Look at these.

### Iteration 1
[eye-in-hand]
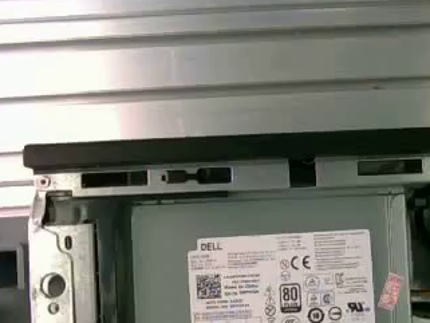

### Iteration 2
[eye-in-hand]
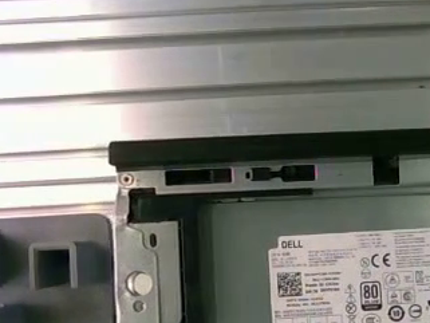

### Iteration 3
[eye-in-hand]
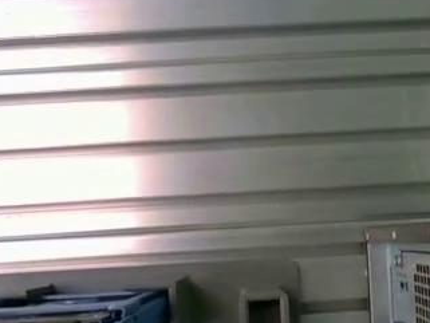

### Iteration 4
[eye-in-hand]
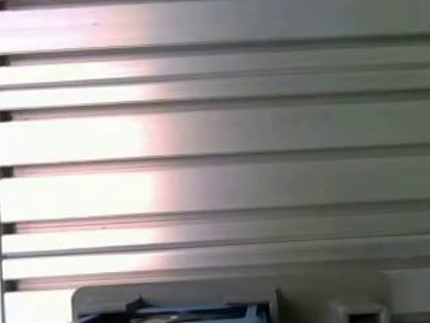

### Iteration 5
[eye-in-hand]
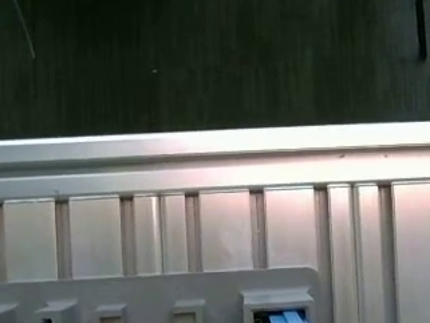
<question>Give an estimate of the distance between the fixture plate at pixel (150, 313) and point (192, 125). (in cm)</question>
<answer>around 86.9 centimeters</answer>
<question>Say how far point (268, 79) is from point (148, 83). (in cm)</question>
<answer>around 25.9 centimeters</answer>
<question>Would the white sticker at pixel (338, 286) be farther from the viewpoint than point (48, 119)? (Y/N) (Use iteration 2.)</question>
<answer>N</answer>
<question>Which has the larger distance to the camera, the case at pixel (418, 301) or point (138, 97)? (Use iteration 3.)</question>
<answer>point (138, 97)</answer>
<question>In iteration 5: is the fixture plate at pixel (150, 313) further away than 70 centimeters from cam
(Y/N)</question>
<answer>N</answer>
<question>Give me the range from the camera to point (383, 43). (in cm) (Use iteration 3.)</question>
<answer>around 38.3 centimeters</answer>
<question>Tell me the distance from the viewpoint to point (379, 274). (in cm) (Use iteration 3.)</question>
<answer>around 34.8 centimeters</answer>
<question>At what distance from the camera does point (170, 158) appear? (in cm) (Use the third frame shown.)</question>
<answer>around 38.4 centimeters</answer>
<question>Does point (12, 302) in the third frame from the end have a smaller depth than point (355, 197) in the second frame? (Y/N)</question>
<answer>N</answer>
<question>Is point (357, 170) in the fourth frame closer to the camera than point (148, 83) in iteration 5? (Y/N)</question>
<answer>Y</answer>
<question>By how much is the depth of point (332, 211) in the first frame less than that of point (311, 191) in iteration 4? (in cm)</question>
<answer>15.1 centimeters</answer>
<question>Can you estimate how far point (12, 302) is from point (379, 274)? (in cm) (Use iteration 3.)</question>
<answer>around 23.6 centimeters</answer>
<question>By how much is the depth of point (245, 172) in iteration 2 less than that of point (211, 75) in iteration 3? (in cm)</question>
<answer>17.6 centimeters</answer>
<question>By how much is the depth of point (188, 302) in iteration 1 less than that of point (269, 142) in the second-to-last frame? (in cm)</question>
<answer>15.8 centimeters</answer>
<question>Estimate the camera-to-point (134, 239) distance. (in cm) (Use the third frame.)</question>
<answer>around 37.8 centimeters</answer>
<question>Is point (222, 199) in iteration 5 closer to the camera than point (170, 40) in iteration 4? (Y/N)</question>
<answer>Y</answer>
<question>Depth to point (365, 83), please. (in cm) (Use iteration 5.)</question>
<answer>around 115.9 centimeters</answer>
